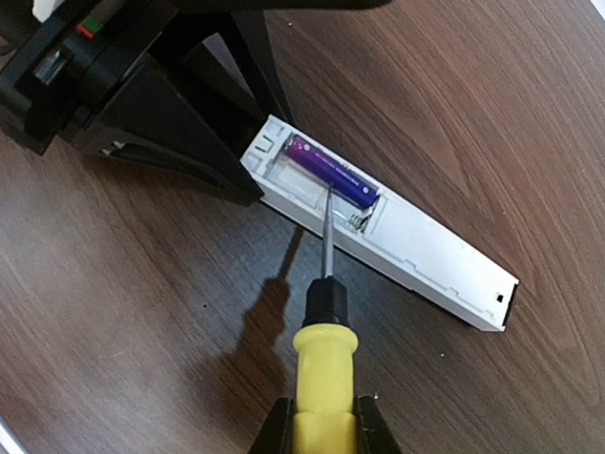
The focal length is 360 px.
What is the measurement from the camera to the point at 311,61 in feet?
0.58

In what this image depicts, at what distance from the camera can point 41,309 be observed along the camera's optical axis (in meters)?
0.13

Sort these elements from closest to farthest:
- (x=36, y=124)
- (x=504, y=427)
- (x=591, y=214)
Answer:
(x=36, y=124), (x=504, y=427), (x=591, y=214)

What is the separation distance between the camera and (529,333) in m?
0.19

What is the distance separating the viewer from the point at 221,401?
0.467 ft

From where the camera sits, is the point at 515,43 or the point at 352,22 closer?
the point at 352,22

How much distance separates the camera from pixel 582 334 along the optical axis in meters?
0.20

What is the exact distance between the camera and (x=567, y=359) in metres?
0.19

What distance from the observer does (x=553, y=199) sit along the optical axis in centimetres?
20.8

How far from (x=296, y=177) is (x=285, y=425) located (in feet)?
0.32

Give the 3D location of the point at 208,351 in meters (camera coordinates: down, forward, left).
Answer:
(0.054, 0.145, 0.041)

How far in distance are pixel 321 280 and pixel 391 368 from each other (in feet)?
0.27

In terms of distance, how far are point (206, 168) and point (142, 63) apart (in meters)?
0.04

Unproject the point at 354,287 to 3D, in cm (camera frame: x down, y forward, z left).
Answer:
(2.8, 16.4, -2.4)

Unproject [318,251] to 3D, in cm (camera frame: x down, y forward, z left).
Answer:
(1.1, 16.3, -0.7)

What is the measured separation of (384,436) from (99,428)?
133 mm

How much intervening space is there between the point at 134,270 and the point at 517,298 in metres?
0.21

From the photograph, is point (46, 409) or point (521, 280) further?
point (521, 280)

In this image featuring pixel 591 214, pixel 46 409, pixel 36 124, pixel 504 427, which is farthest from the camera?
pixel 591 214

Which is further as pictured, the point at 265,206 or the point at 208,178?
the point at 265,206

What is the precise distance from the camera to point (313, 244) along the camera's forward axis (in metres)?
0.16

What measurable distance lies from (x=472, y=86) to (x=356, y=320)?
6.54 inches

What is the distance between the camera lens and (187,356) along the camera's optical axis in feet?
0.47
